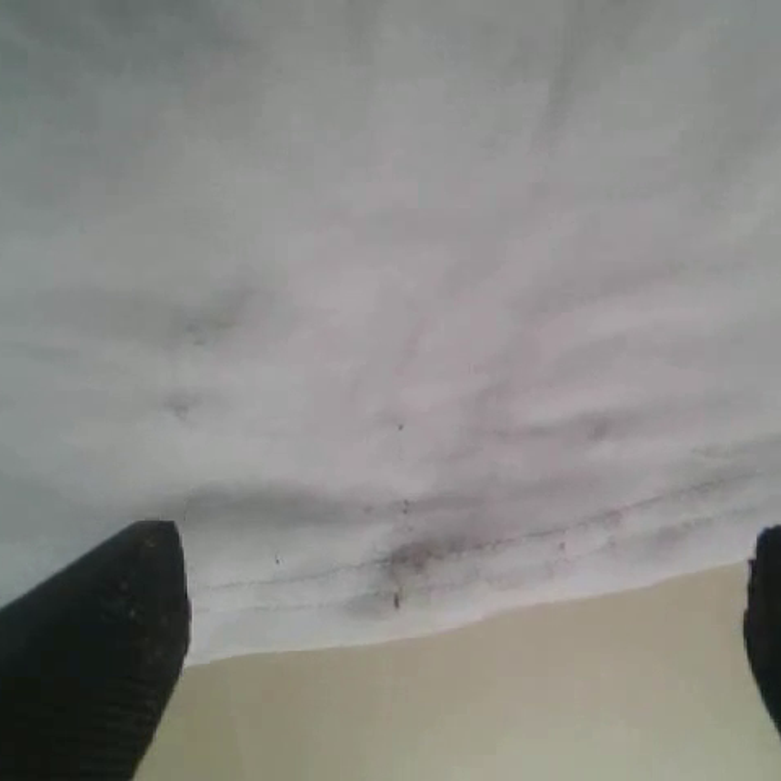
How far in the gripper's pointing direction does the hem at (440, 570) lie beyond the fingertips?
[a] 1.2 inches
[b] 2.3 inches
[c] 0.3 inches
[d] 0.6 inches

[b]

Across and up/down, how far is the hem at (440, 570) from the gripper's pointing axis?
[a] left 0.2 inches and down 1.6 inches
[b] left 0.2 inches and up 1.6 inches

[a]

